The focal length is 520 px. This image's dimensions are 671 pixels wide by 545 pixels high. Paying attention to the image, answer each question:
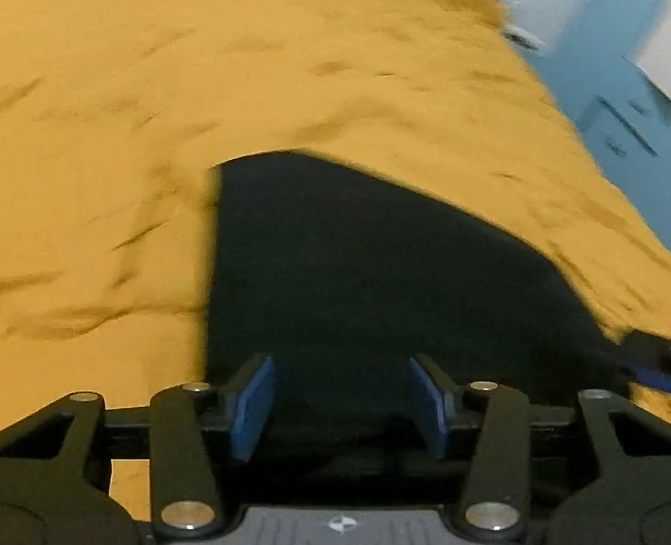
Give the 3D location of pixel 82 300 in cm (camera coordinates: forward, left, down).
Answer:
(22.7, 12.1, 1.5)

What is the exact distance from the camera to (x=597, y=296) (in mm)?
416

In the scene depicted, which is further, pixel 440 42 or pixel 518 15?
pixel 518 15

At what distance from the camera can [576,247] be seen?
460mm

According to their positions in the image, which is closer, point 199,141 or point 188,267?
point 188,267

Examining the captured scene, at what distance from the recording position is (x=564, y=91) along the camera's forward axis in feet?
6.359

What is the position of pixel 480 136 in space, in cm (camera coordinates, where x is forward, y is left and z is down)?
(56.6, -16.8, -15.5)

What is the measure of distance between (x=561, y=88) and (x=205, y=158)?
81.09 inches

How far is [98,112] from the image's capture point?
1.074ft

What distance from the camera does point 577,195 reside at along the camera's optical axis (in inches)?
21.74

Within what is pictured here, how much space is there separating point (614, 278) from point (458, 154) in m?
0.198

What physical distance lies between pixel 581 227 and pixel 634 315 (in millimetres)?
118

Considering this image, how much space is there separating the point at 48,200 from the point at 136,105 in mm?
125

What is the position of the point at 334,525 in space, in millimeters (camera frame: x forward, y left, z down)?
(63, 0, 34)

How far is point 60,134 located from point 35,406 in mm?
193

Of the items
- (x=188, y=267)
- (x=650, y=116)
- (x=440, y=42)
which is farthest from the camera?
(x=650, y=116)

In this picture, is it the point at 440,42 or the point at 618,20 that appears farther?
the point at 618,20

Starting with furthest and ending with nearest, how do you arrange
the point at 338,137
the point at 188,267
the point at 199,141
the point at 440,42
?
1. the point at 440,42
2. the point at 338,137
3. the point at 199,141
4. the point at 188,267

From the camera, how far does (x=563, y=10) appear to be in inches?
73.62

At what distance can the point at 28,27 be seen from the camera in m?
0.372

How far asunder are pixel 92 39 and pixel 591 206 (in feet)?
1.809

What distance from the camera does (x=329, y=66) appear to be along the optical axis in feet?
1.723

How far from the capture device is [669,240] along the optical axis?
4.589 ft
